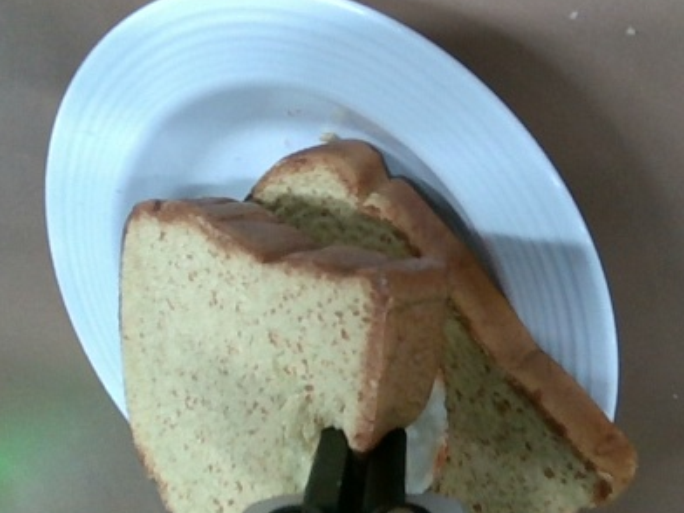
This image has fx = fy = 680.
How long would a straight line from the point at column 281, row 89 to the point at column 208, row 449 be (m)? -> Approximately 0.106m.
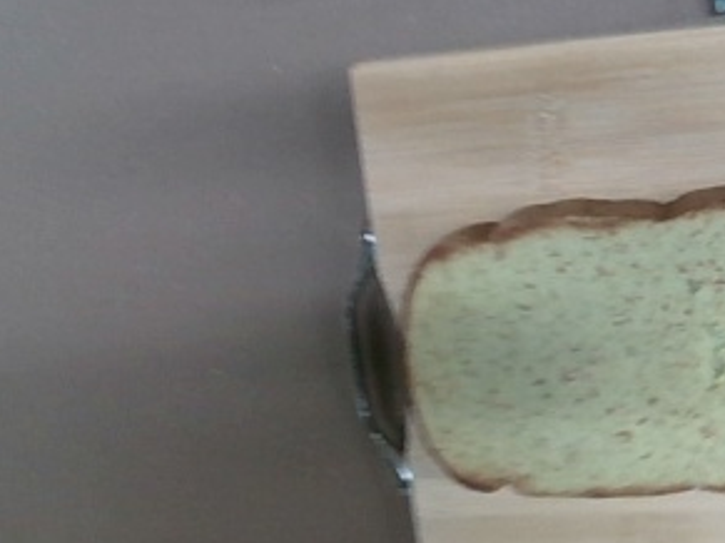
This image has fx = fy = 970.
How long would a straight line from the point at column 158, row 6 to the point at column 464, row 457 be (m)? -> Approximately 0.206m.
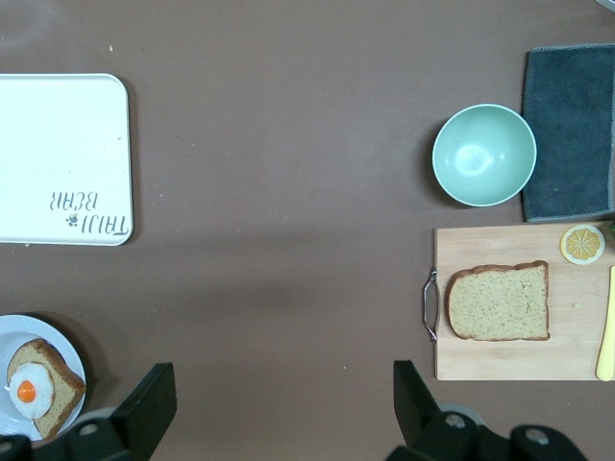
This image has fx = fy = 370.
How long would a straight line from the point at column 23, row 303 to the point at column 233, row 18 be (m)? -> Approximately 0.583m.
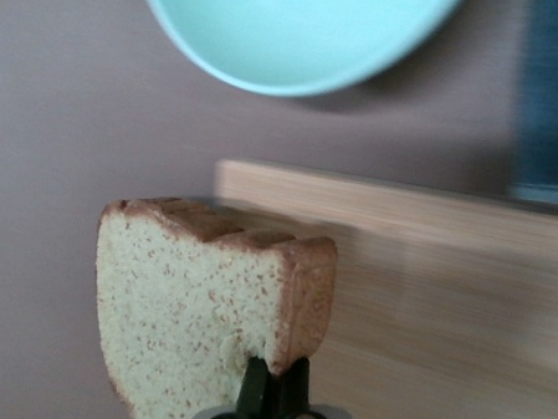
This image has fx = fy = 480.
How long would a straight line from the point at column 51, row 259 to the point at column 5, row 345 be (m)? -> Approximately 0.106m.
